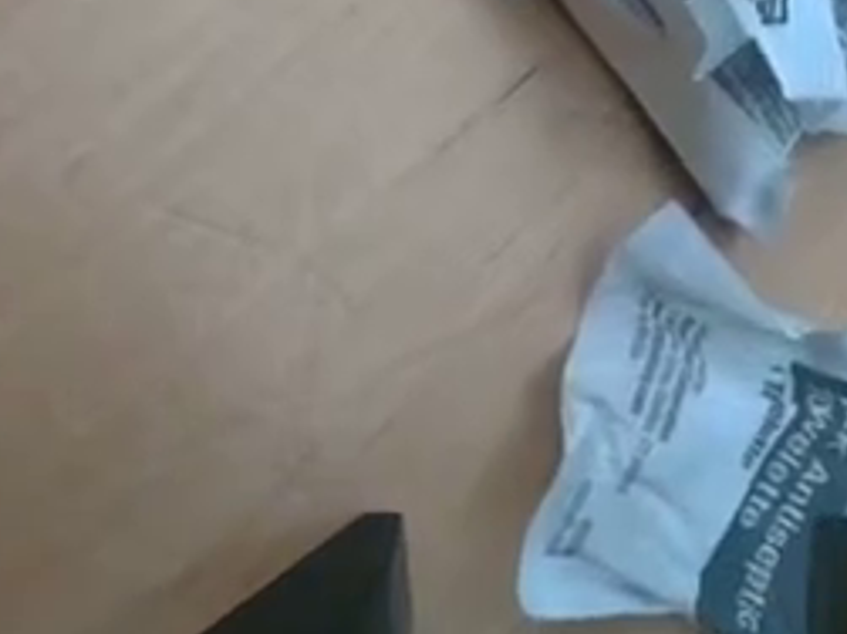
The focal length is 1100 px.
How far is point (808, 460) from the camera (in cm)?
12.3
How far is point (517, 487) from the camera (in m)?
0.113
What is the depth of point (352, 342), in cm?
10.6
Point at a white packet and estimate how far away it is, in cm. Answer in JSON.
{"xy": [750, 423], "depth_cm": 11.9}
